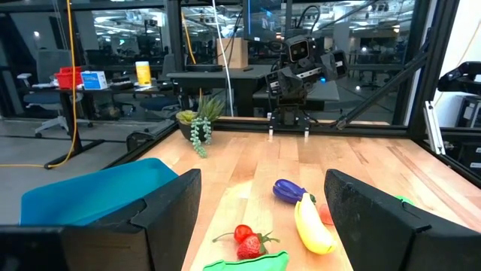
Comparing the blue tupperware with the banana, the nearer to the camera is the banana.
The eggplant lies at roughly 0.399 metres from the camera.
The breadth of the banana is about 0.032 metres.
